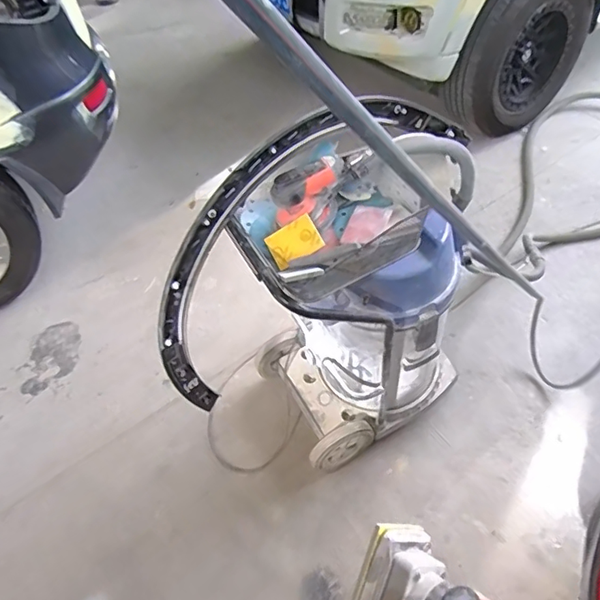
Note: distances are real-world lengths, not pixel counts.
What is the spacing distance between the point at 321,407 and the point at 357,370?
0.199 meters

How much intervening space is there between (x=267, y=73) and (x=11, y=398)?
1.530m

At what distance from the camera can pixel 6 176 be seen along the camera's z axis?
5.291ft

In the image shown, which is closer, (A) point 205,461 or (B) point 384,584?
(B) point 384,584

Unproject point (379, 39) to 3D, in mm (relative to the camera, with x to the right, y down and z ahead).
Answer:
(309, -1009, 1988)

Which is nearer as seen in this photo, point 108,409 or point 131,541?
point 131,541

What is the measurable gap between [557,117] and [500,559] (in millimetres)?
1995

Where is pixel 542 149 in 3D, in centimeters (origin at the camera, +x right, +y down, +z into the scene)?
(107.0, -66.2, 226.1)

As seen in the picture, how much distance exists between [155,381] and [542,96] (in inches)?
81.63

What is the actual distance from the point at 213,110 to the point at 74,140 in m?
0.715

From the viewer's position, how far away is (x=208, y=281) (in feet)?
6.187

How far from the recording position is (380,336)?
1182mm

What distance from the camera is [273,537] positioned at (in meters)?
1.371

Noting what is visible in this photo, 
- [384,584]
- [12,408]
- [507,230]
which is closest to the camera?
[384,584]

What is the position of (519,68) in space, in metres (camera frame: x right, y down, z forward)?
(0.938, -0.991, 2.194)

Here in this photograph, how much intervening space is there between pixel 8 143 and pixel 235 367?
3.136ft

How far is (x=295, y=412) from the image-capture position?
5.042 ft

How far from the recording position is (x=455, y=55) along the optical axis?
194.8 centimetres

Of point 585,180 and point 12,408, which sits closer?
point 12,408

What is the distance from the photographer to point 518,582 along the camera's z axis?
50.14 inches

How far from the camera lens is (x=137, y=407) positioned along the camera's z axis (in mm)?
1617

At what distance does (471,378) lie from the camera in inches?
62.85

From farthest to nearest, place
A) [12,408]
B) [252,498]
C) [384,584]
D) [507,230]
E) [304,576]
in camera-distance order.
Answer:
[507,230], [12,408], [252,498], [304,576], [384,584]
